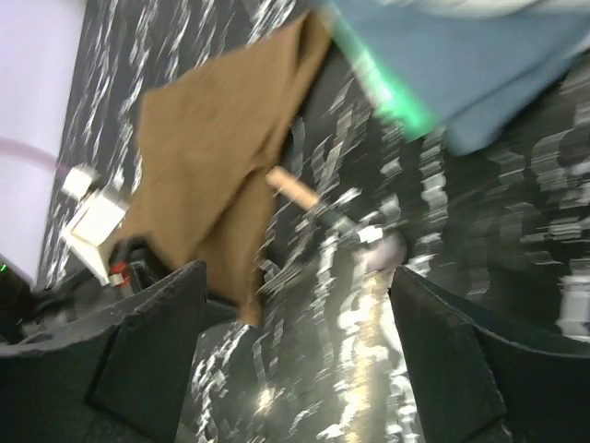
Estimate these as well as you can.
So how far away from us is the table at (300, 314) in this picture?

About 35 cm

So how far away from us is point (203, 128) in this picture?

About 45 cm

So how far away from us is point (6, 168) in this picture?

About 68 cm

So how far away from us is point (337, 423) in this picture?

About 31 cm

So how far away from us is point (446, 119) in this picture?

About 25 cm

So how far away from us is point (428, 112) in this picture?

About 27 cm

